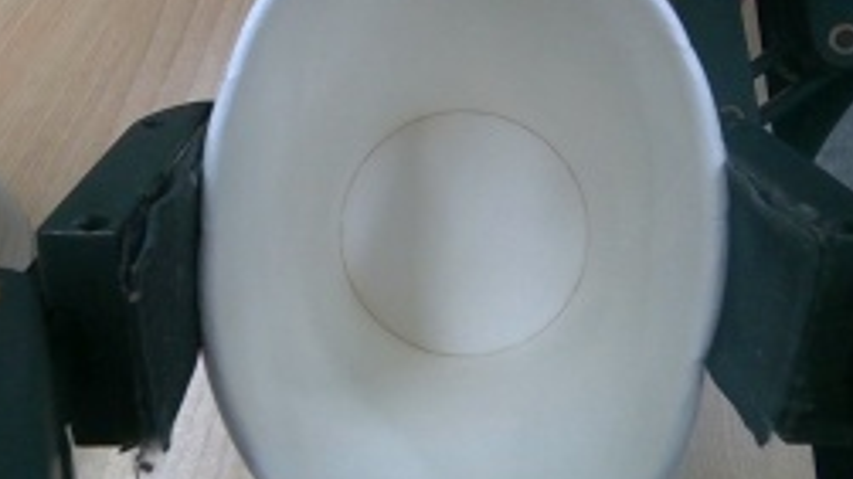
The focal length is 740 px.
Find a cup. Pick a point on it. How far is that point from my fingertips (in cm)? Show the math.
Where the fingertips would meet: at (460, 180), depth ≈ 11.2 cm
Cup: at (463, 219), depth ≈ 11.5 cm
Forward = object depth − fingertip depth = 11.5 − 11.2 = 0.3 cm
Right of the fingertips ≈ 0.1 cm
Down from the fingertips ≈ 0.6 cm
Total distance = √(forward² + right² + down²) = √(0.3² + 0.1² + 0.6²) = 0.7 cm
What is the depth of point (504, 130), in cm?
11.3
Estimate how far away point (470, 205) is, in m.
0.115
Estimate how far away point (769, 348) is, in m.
0.077
